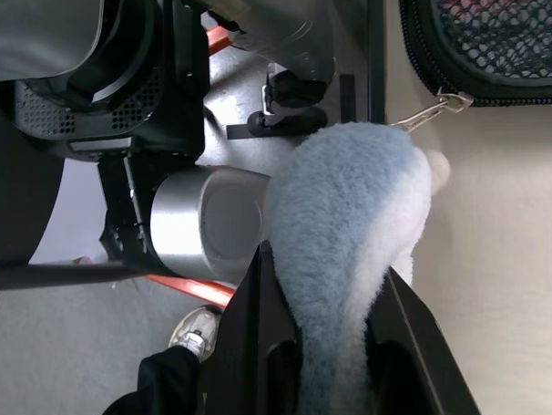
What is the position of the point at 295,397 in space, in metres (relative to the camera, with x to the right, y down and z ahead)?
(0.004, 0.035, 0.065)

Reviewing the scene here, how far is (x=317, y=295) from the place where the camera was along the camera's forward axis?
0.07 meters

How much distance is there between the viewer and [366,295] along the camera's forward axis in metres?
0.07

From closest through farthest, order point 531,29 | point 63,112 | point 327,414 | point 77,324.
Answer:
point 327,414
point 531,29
point 63,112
point 77,324

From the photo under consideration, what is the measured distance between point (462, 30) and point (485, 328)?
14.0 centimetres

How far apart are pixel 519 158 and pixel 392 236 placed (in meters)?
0.14

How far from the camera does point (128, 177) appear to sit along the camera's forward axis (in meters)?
0.24

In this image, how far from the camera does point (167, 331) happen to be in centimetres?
102.6

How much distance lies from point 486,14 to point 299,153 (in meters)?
0.14

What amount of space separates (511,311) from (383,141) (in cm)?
14.7

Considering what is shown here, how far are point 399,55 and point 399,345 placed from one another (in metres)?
0.16

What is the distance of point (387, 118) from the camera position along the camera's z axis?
0.590 feet

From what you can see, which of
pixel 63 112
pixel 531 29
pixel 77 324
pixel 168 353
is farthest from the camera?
pixel 77 324

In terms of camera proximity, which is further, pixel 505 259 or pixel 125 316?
pixel 125 316

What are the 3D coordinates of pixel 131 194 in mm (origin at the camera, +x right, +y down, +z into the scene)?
(-98, -9, 242)

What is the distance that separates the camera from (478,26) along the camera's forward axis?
0.521ft

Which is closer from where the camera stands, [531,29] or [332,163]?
[332,163]

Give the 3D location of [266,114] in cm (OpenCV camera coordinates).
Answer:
(-2.2, -20.9, 80.7)

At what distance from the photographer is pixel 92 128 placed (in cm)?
21.9

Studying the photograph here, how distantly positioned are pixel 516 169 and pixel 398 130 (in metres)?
0.13

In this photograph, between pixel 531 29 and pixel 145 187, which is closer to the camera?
pixel 531 29

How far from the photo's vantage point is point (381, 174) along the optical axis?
71 mm

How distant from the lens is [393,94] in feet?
0.58
